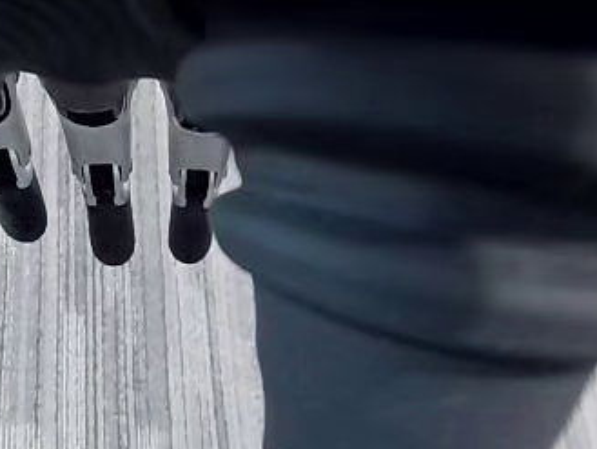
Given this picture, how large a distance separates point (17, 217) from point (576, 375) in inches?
6.24

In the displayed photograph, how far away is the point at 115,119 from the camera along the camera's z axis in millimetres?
135

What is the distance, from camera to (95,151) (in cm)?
14.6

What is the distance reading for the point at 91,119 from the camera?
5.18 inches

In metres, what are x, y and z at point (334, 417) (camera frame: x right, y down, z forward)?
(0.004, 0.021, 0.059)

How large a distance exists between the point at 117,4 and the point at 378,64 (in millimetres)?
37

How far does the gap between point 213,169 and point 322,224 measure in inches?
3.53

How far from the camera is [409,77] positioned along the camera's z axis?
0.06 meters

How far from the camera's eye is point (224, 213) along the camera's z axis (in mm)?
69

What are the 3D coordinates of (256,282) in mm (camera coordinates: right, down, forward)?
(-5, 7, 66)

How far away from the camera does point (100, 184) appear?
6.40 inches

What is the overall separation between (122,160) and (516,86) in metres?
0.12

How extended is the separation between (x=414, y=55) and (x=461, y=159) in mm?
10

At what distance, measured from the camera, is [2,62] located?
0.09 meters

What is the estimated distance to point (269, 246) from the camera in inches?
2.44

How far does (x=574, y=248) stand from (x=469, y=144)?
0.045ft

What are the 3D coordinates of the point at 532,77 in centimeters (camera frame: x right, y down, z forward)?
(1.9, -1.2, 5.3)

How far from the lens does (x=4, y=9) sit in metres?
0.08
